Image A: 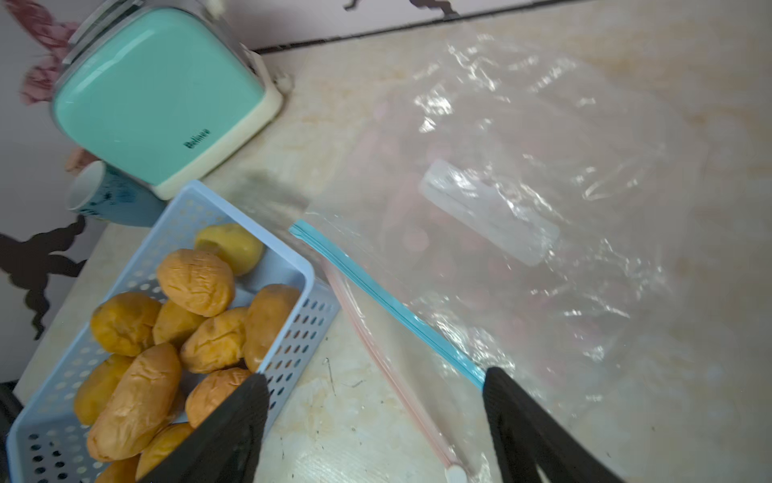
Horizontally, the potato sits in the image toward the left.
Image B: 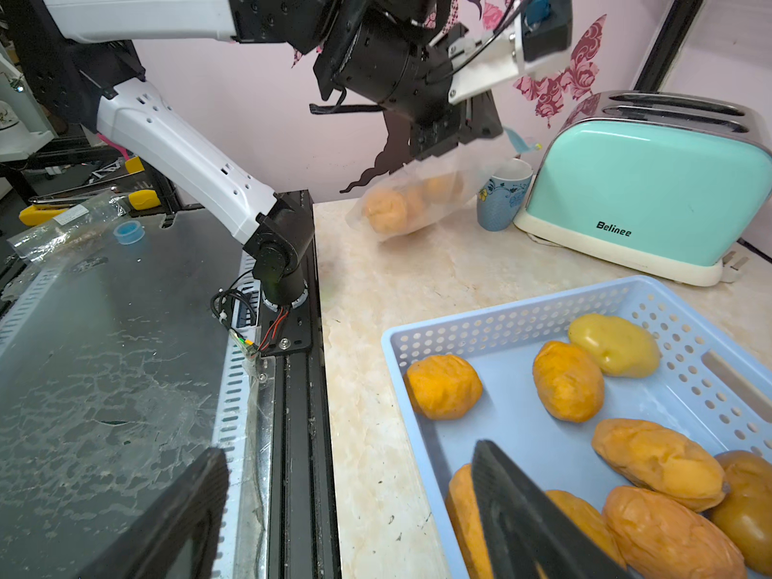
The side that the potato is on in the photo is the right.
